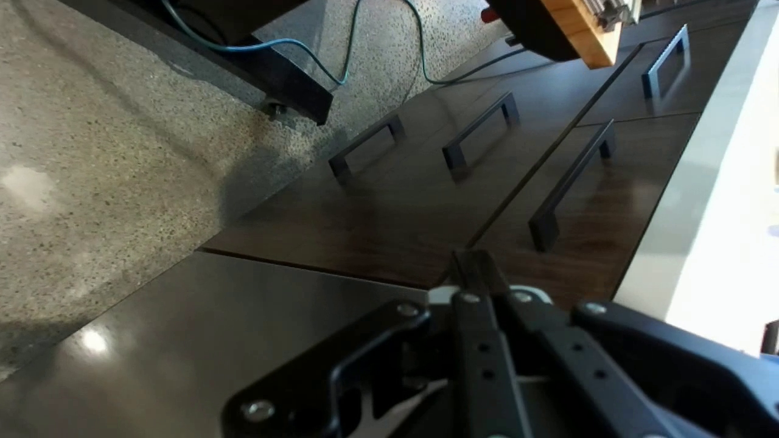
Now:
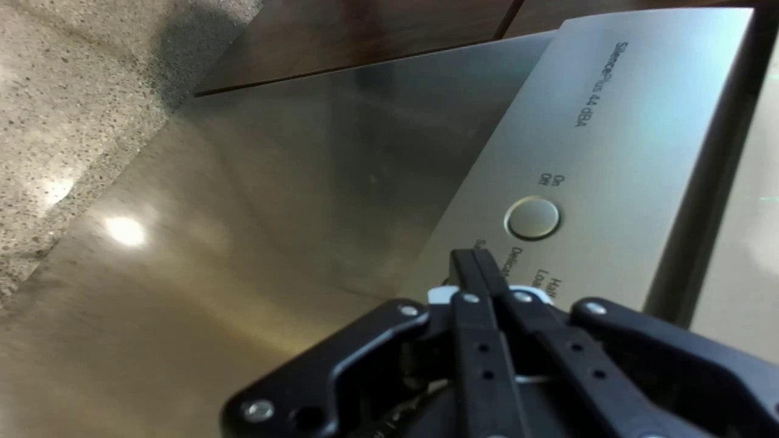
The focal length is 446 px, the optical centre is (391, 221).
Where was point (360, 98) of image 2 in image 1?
[330, 303]
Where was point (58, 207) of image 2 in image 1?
[48, 323]
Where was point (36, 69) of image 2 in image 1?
[81, 207]
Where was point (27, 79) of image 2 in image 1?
[70, 213]
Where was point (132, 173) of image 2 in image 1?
[126, 303]
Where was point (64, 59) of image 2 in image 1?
[107, 203]
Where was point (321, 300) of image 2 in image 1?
out of view
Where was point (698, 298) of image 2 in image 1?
out of view
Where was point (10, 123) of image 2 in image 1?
[40, 245]
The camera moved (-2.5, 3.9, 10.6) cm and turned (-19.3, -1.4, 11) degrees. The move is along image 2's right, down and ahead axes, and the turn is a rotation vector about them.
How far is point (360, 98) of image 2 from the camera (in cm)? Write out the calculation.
Match in image 1: (330, 303)
Lens distortion: small
Corrected for the turn = (330, 303) rotated by (19.3, 1.4, -11) degrees = (344, 161)
Disparity in y = 161 - 98 = 63 px
Pixels from centre = 161 - 221 = -60 px
Depth = (focal length × move down - pixels from centre × move ahead) / disparity = (446 × 3.9 - (-60) × 10.6) / 63 = (1739.4 - (-636)) / 63 = 2375.4 / 63 = 37.7 cm
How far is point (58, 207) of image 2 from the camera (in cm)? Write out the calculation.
Match in image 1: (48, 323)
Lens distortion: small
Corrected for the turn = (48, 323) rotated by (19.3, 1.4, -11) degrees = (89, 230)
Disparity in x = 89 - 58 = 31 px
Pixels from centre = 89 - 391 = -302 px
Depth = (focal length × move right - pixels from centre × move ahead) / disparity = (446 × (-2.5) - (-302) × 10.6) / 31 = (-1115 - (-3201.2)) / 31 = 2086.2 / 31 = 67.3 cm
